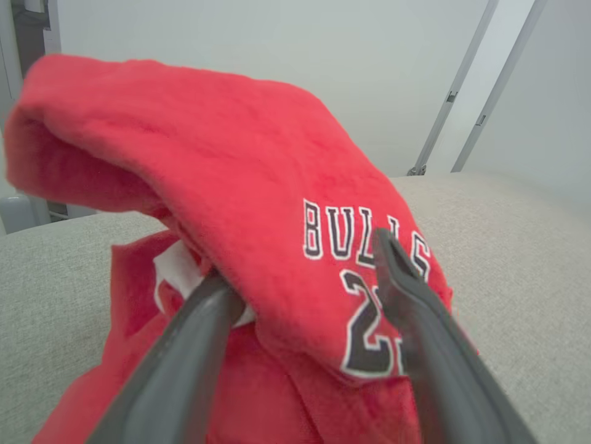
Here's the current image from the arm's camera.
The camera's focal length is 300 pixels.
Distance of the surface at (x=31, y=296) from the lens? ~19.8 centimeters
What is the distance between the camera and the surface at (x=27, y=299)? ~19.6 centimeters
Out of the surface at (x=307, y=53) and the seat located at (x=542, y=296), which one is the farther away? the surface at (x=307, y=53)
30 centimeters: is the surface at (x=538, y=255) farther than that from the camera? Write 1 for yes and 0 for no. 1
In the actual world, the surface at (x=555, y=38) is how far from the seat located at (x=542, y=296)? ~85.2 centimeters
